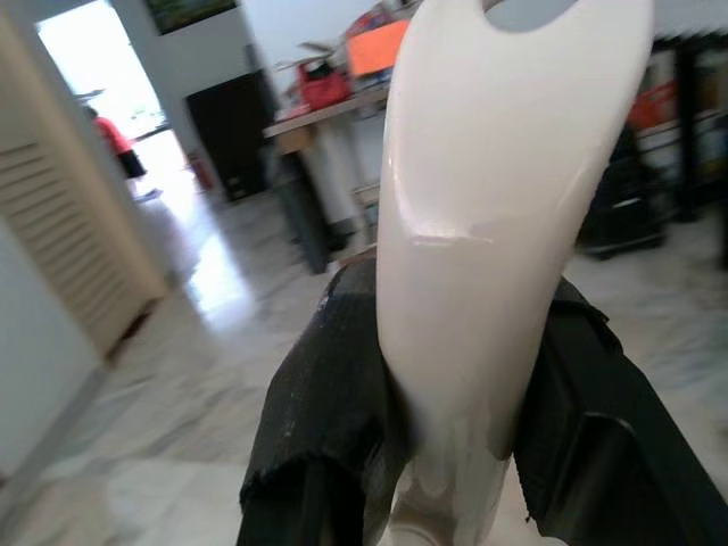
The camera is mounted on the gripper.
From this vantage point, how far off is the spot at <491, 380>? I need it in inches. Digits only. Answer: 2.4
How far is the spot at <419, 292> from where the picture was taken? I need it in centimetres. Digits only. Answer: 5.6
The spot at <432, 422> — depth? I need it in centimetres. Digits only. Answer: 6.4
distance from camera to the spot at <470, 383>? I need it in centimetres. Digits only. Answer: 6.0
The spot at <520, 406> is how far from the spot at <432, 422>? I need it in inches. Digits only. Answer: 0.5
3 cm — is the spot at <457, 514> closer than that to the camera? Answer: Nope.
